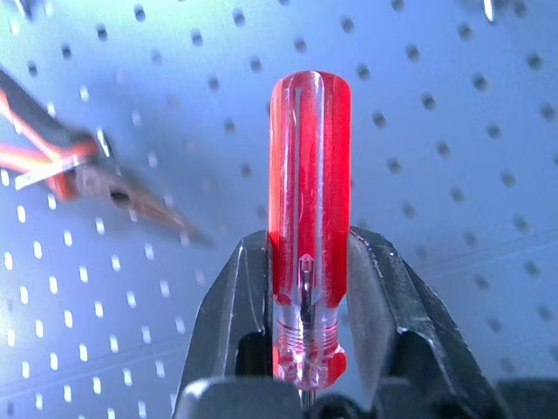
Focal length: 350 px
Find the depth of pixel <192, 13>. Use cm. Round it.
17 centimetres
How far off is the red-handled screwdriver near <309, 192> from whoever took this picture? Use cm. Round it.
10 centimetres
Depth to pixel <82, 304>, please. Use cm. Round it.
18 centimetres
Determine whether pixel <219, 304> is positioned at a distance of less than 8.8 centimetres from the camera. Yes or no?
yes
